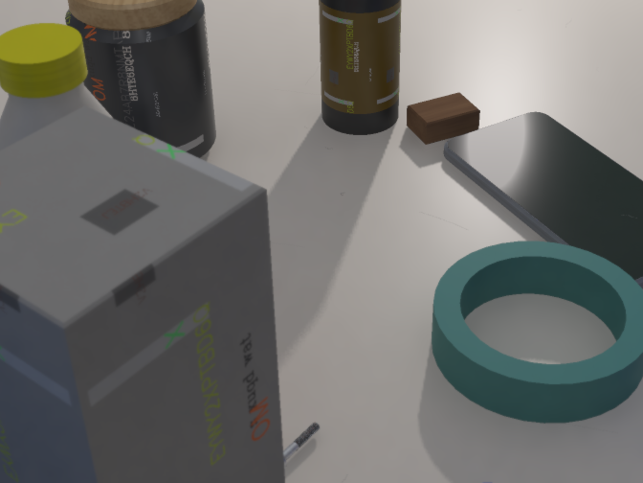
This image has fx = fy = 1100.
How far does the camera sit from point (570, 276)? -> It's roughly 539 millimetres from the lens.
How much farther from the viewer is the phone at (582, 197) than point (246, 465)? -> By about 266 millimetres.
From the viewpoint of this shot, is the block at (442, 118) under 350 millimetres away? -> No.
Do you think point (601, 381) or point (637, 83) is closer to the camera? -> Point (601, 381) sits closer.
Distance of the bolt at (299, 441) from the lens? -> Roughly 471 millimetres.
Is point (434, 6) in front of point (136, 83), as seen from the camera? -> No.
What is the depth value of point (603, 246)? -> Approximately 569 millimetres.
